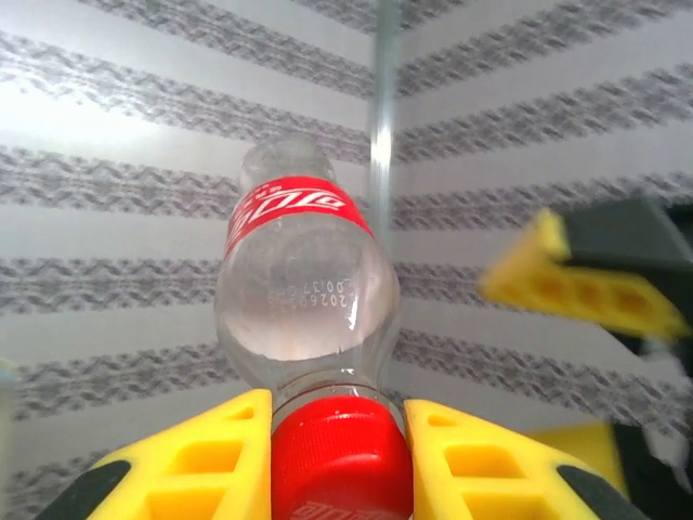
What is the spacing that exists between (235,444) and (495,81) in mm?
775

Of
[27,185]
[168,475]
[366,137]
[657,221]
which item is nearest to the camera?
[168,475]

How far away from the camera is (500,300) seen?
0.164 metres

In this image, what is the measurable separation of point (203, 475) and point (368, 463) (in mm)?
24

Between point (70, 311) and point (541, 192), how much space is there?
27.43 inches

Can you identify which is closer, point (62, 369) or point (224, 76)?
point (62, 369)

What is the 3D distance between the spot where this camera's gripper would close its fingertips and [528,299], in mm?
94

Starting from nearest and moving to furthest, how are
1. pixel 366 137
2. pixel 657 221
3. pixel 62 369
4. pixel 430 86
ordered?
pixel 657 221, pixel 62 369, pixel 430 86, pixel 366 137

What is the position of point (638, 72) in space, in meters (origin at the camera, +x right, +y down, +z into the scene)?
(0.397, -0.254, 0.559)

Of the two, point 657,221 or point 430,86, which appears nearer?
point 657,221

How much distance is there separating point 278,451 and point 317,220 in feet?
0.250

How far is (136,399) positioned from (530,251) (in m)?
0.624

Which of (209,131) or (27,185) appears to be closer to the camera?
(27,185)

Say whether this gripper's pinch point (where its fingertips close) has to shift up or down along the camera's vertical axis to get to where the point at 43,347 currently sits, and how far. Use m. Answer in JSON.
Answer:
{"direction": "down", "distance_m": 0.072}

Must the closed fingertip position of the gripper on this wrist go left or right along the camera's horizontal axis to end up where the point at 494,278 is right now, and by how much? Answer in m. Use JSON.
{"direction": "right", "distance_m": 0.059}

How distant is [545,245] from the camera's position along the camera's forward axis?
143 mm

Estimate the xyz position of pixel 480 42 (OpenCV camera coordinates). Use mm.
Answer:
(244, -382, 732)

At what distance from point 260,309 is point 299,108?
72.3 cm

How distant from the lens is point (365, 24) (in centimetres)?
87.1

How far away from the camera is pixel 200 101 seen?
657mm

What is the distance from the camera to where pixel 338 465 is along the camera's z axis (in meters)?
0.069

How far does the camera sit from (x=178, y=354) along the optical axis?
65.4cm

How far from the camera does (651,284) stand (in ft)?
0.407

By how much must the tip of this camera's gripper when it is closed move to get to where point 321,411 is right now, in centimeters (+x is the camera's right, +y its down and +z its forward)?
(-0.4, -0.7, -1.4)

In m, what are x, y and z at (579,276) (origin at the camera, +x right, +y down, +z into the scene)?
(0.078, 0.004, 0.137)

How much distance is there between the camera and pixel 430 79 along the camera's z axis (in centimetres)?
81.2

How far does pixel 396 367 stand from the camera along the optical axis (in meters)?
0.879
